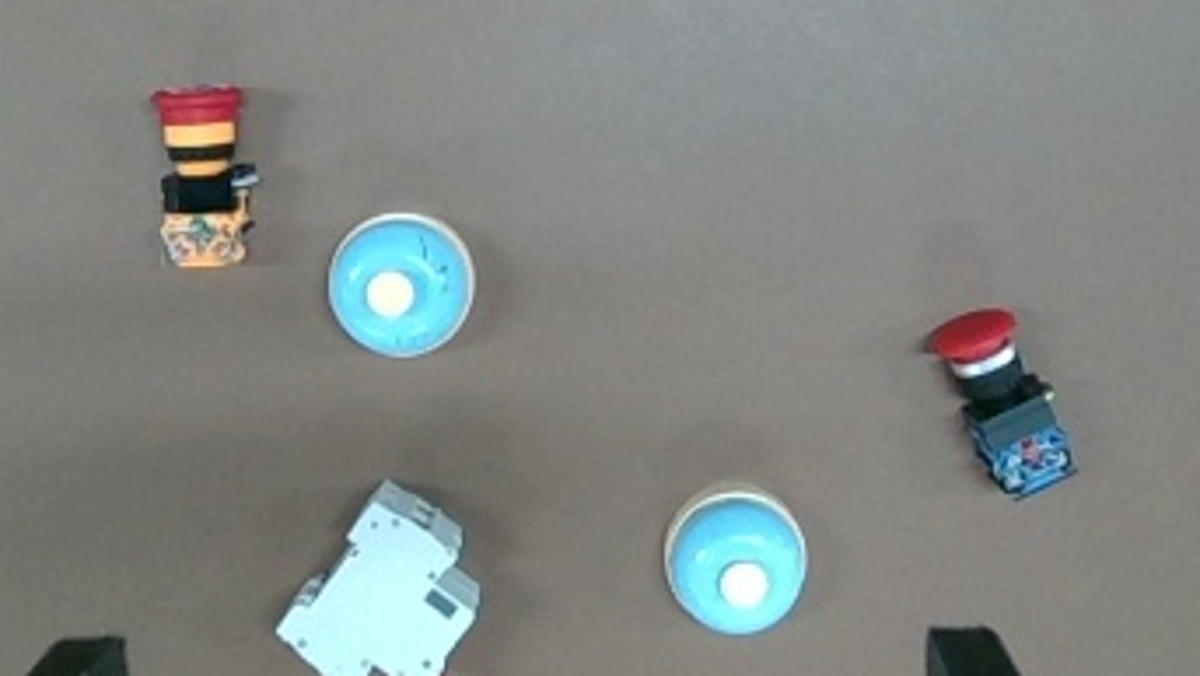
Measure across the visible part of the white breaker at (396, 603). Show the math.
Physical span ≈ 6.1 cm
Opposite edges: (340, 561), (452, 645)
Span in the image = √((452 − 340)² + (645 − 561)²) = 140 px
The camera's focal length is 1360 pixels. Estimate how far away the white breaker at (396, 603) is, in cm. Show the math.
Depth = focal length × physical span ÷ span in the image = 1360 × 6.1 ÷ 140 = 59.3 cm
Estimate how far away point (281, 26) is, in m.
0.60
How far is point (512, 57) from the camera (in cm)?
60.7
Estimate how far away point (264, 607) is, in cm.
61.8
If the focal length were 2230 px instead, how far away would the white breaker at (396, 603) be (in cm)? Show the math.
Depth = focal length × physical span ÷ span in the image = 2230 × 6.1 ÷ 140 = 97.2 cm
